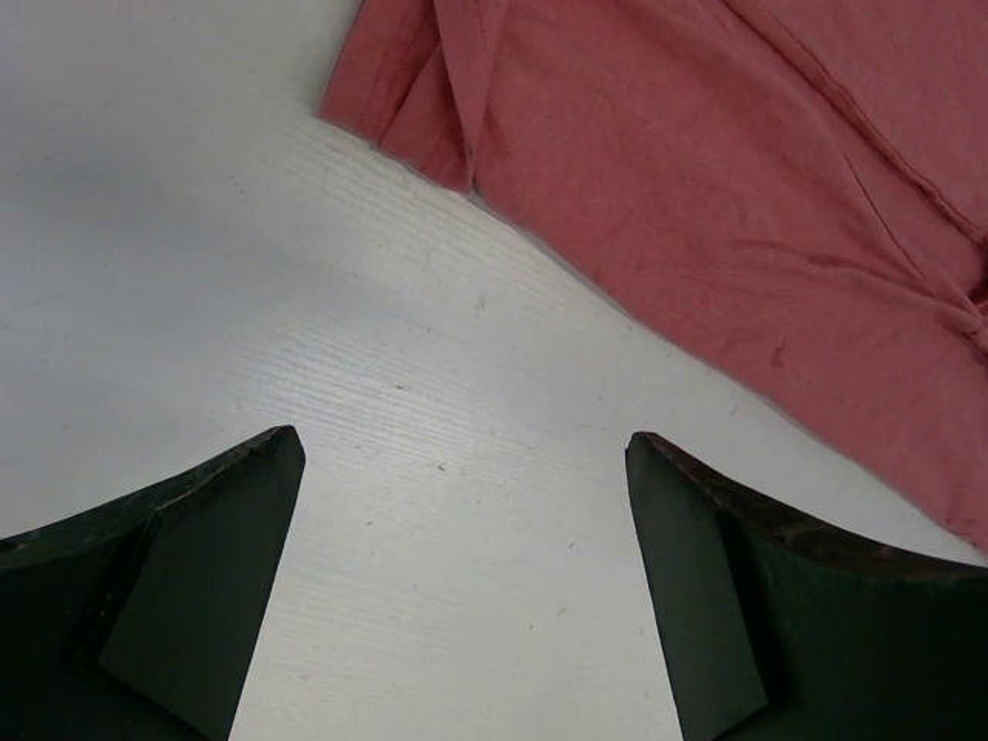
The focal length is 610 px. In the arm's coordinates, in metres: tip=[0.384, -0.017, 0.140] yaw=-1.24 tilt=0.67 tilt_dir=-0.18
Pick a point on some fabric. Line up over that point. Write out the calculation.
Fabric: at (766, 192)
Going straight down, the gripper lands at: (369, 334)
Offset right in the picture ≈ 0.191 m
Offset up in the picture ≈ 0.057 m
Picture right, in the arm's axes = (cos(yaw), sin(yaw)) = (cos(-1.24), sin(-1.24)) = (0.325, -0.946)
Picture up, in the arm's axes = (-sin(yaw), cos(yaw)) = (0.946, 0.325)
Move = offset right * picture right + offset up * picture up = 0.191 * (0.325, -0.946) + 0.057 * (0.946, 0.325) = (0.116, -0.162) m
Goal = tip + move = (0.384, -0.017) + (0.116, -0.162) = (0.500, -0.179) m
Length of the move = sqrt(0.116^2 + (-0.162)^2) = 0.199 m
Lined up already (within 0.02 m)? 0.199 >= 0.02, so no
